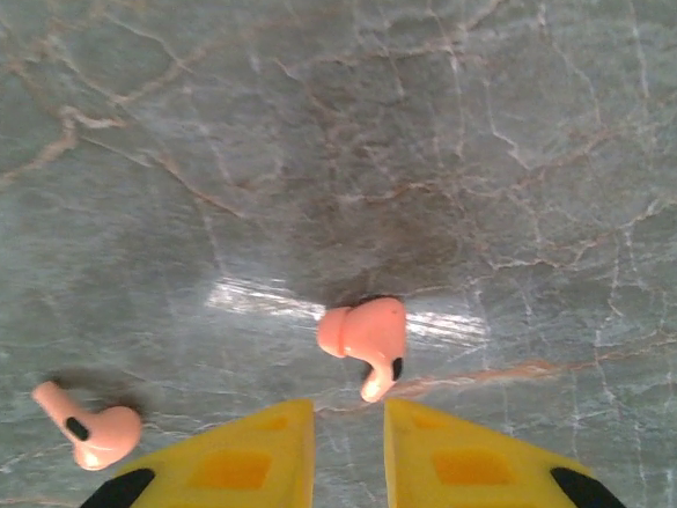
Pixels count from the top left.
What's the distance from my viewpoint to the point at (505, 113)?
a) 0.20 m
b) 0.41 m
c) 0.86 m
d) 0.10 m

d

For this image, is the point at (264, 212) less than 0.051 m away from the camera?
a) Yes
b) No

b

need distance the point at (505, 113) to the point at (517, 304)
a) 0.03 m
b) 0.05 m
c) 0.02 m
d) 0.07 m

b

